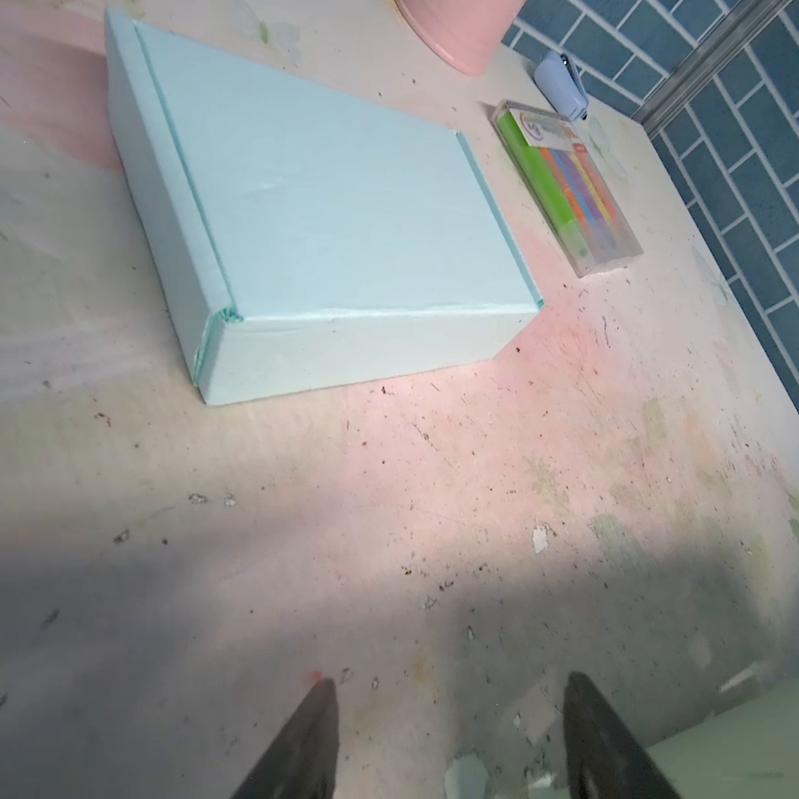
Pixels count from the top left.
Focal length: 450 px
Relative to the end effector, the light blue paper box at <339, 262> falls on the left.
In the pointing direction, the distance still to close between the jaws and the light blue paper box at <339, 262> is 101 mm.
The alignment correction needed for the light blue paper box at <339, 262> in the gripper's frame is 36 mm to the left and 69 mm up.
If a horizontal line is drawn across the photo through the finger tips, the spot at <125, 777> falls below it.
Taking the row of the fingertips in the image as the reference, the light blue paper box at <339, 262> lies above it.
